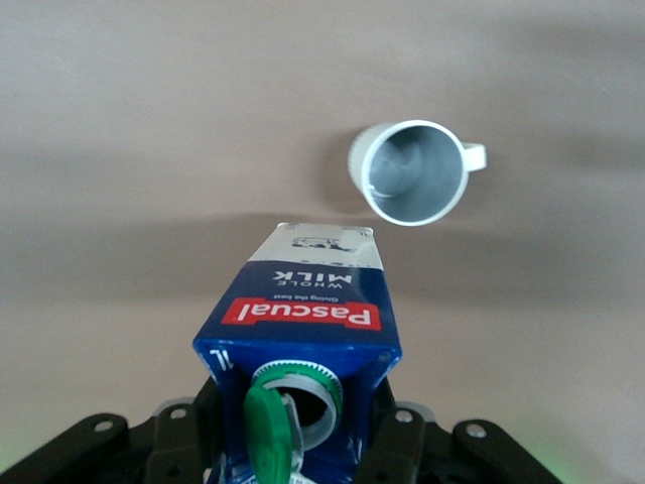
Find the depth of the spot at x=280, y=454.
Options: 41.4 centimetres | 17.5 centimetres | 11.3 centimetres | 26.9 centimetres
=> 11.3 centimetres
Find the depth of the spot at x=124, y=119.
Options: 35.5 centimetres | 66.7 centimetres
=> 35.5 centimetres
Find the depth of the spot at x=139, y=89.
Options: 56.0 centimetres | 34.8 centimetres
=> 34.8 centimetres
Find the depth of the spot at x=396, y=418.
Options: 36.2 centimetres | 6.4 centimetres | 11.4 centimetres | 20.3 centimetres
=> 11.4 centimetres
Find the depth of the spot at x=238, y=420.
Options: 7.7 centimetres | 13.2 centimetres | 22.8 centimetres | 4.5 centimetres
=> 13.2 centimetres
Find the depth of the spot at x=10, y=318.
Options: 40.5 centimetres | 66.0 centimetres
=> 40.5 centimetres
